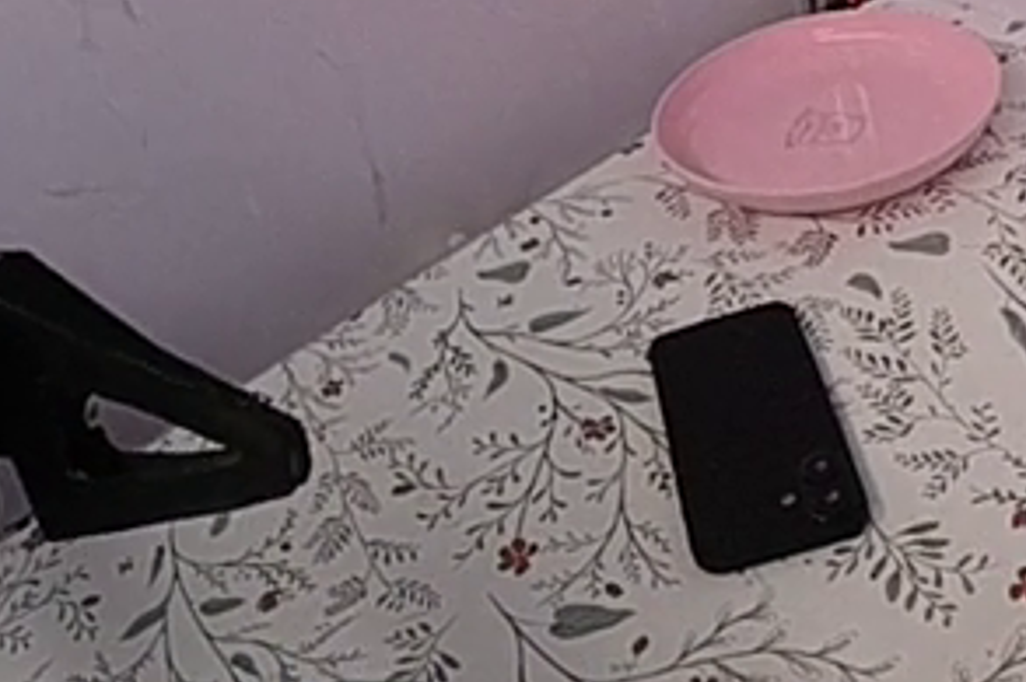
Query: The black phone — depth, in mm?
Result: 449
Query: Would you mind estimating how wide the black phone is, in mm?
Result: 70
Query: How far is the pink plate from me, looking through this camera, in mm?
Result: 632
